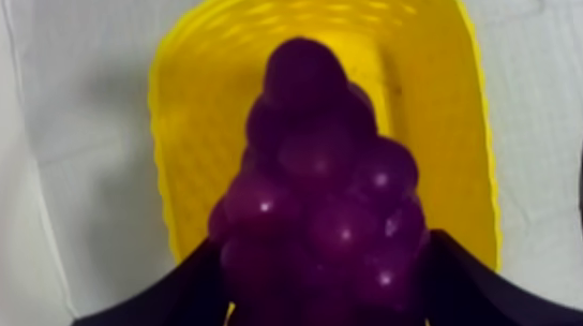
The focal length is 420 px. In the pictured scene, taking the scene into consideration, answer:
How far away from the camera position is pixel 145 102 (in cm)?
36.5

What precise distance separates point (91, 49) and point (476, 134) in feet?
1.169

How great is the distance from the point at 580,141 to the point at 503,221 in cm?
10.2

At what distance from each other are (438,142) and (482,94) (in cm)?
7.2

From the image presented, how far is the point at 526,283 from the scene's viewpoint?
0.316m

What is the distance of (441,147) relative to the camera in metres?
0.270

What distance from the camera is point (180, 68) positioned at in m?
0.258

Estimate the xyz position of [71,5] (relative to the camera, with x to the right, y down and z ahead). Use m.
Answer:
(-0.236, -0.165, 0.372)

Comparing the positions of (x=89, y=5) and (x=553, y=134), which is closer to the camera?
(x=553, y=134)

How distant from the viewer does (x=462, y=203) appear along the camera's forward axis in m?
0.246

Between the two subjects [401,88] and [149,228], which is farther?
[149,228]

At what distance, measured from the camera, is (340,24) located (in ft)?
1.002

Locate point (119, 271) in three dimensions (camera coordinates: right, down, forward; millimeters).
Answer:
(-176, 110, 386)

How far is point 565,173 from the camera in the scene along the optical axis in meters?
0.302

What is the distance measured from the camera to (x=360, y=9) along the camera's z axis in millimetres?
272

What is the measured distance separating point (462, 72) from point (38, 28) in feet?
1.403

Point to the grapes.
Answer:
(320,202)

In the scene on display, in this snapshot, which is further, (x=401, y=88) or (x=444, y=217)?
(x=401, y=88)
